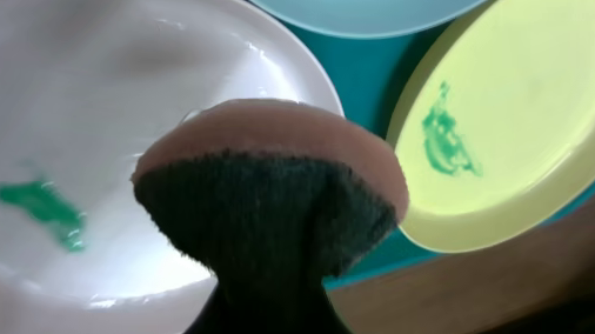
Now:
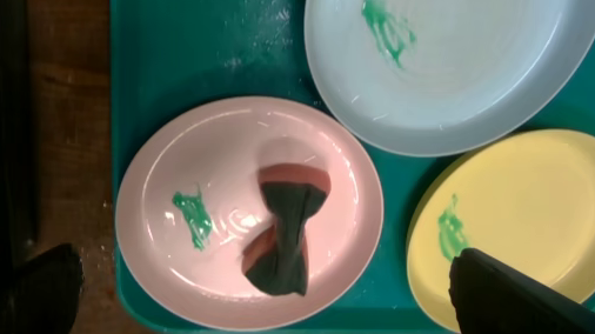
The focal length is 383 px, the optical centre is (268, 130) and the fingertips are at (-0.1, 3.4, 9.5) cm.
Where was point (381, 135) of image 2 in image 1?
[325, 12]
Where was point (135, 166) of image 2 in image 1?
out of view
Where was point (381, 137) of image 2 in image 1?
[325, 14]
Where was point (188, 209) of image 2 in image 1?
[36, 205]
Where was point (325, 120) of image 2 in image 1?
[225, 3]
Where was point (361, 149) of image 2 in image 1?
[296, 43]
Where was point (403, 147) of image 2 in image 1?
[364, 26]
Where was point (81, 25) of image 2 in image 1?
out of view
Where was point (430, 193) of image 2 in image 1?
[415, 90]
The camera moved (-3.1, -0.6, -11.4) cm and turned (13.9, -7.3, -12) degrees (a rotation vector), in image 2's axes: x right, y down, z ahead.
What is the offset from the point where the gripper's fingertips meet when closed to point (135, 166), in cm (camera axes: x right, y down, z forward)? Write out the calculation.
Same point in image 1: out of view, so can't triangulate
Depth by eye ≈ 25.6 cm
Right of the camera = (x - centre x) * depth / focal length = (135 - 268) * 25.6 / 383 = -8.9 cm
Down from the camera = (y - centre y) * depth / focal length = (166 - 130) * 25.6 / 383 = 2.4 cm
Offset = (right, down, depth) - fingertips = (-8.9, 2.4, 25.6) - (-0.1, 3.4, 9.5) = (-8.8, -1.0, 16.1) cm
Between the fingers? no
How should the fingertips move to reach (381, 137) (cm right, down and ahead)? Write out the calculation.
Same point in image 1: (325, 14)
Lens distortion: small
Without the rotation = (325, 14) rotated by (-13.9, 7.3, 12) degrees = (386, 127)
Parallax in y = 127 - 137 = -10 px
Pixels from centre = 127 - 130 = -3 px
Depth = (focal length * move down - pixels from centre * move ahead) / parallax = (383 * (-0.6) - (-3) * (-11.4)) / (-10) = (-229.8 - 34.2) / (-10) = -264 / (-10) = 26.4 cm
Right of the camera = (x - centre x) * depth / focal length = (381 - 268) * 26.4 / 383 = 7.8 cm
Down from the camera = (y - centre y) * depth / focal length = (137 - 130) * 26.4 / 383 = 0.5 cm
Offset = (right, down, depth) - fingertips = (7.8, 0.5, 26.4) - (-0.1, 3.4, 9.5) = (7.9, -2.9, 16.9) cm
Between the fingers? no
